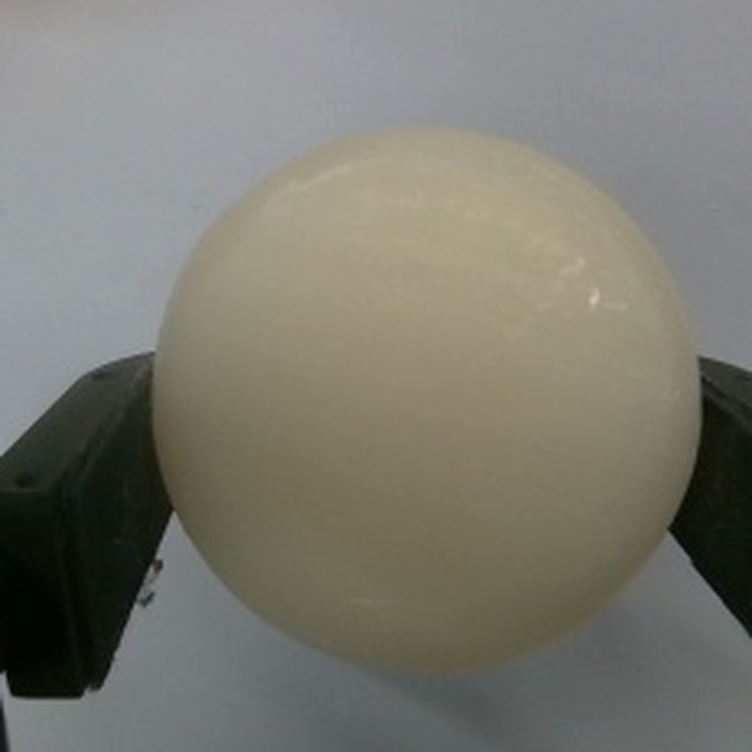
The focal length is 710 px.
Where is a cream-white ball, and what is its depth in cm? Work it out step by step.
Pixel: (428, 385)
Edges: (154, 400), (698, 400)
Apparent size = 698 − 154 = 544 px
Real size ≈ 6.5 cm
Distance from the camera = focal length × real size ÷ apparent size = 710 × 6.5 ÷ 544 = 8.5 cm
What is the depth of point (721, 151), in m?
0.134
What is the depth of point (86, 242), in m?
0.148
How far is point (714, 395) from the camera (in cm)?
8.6
